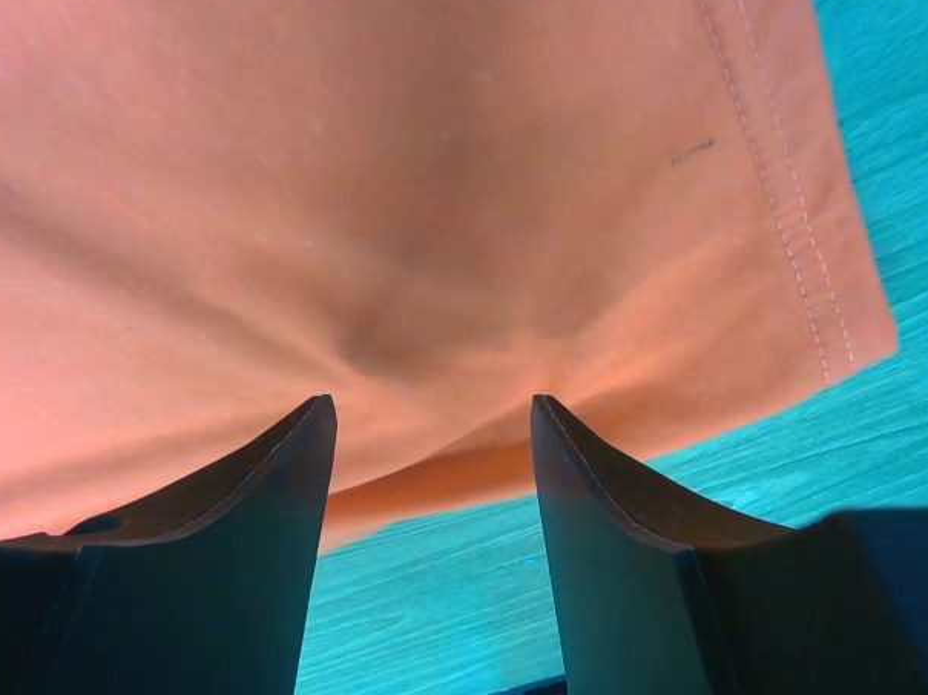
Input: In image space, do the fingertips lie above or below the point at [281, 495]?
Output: Above.
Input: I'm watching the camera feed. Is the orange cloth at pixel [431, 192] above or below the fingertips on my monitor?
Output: Above.
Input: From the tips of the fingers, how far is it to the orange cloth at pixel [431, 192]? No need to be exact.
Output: Approximately 5 cm.
